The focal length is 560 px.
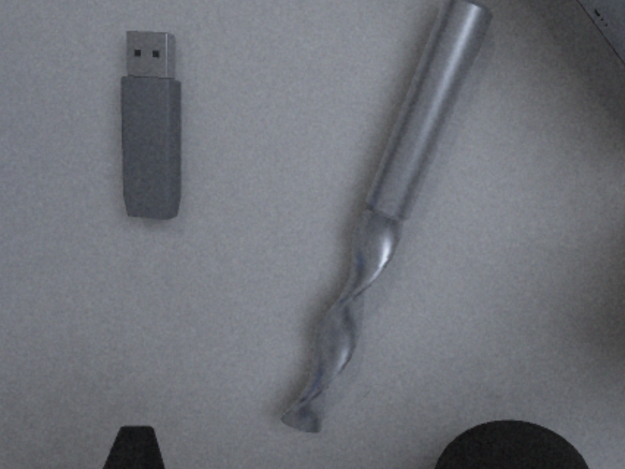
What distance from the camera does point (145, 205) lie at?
0.532ft

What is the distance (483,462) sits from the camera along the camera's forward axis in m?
0.14

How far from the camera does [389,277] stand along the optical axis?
0.16 metres

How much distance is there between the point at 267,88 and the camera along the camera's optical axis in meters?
0.15

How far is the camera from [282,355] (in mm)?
170

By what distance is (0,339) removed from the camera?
19.4 cm

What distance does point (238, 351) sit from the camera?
173mm

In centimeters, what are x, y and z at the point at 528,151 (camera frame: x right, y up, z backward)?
(5.7, 2.2, -14.1)

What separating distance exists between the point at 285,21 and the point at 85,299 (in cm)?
10.6

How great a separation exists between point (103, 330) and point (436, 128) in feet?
0.40

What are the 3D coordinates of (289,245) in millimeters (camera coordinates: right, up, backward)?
(-6, -3, -162)

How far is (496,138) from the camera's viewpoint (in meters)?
0.14
